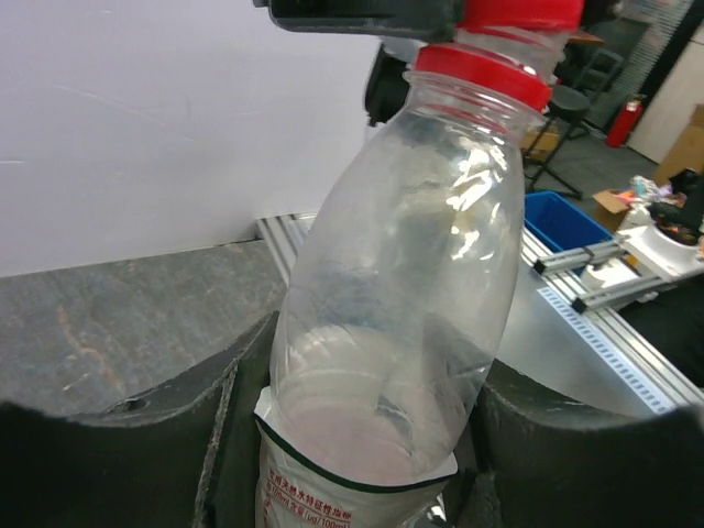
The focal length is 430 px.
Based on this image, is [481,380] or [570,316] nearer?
[481,380]

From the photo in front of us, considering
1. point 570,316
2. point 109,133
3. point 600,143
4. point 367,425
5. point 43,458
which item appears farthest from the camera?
point 600,143

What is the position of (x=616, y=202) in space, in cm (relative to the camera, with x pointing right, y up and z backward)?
(147.7, 35.7, -244.5)

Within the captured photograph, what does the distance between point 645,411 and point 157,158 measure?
88.3cm

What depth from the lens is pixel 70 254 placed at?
71.7 centimetres

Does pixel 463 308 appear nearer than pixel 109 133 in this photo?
Yes

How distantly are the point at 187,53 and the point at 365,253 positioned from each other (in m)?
0.652

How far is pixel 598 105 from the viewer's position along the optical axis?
3929 mm

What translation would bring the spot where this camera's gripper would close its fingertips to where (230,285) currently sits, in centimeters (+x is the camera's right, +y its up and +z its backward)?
(-21.4, -1.5, -57.6)

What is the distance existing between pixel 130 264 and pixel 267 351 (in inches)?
27.92

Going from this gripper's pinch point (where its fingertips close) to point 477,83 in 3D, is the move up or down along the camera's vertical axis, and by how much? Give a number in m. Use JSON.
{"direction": "up", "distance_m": 0.054}

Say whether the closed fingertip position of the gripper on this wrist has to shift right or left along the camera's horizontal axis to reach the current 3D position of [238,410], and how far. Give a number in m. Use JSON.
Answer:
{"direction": "left", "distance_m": 0.022}

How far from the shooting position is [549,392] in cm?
8.1

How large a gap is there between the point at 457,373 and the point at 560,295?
0.853 m

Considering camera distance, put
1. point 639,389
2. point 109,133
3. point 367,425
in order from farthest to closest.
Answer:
point 639,389 > point 109,133 > point 367,425

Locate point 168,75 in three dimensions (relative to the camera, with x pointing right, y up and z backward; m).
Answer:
(-0.275, 0.275, -0.618)

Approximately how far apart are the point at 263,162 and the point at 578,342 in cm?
65.3

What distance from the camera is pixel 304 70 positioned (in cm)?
70.0

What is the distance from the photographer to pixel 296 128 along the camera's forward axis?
763 millimetres

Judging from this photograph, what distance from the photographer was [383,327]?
0.283 ft

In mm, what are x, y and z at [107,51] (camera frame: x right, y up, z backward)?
(-336, 286, -568)

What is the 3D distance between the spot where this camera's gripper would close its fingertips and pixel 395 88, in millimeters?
405

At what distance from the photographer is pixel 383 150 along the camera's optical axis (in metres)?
0.092

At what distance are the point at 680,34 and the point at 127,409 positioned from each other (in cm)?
443.4

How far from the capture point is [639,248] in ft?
3.084

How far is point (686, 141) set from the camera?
2828 millimetres

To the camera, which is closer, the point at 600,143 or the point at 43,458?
the point at 43,458
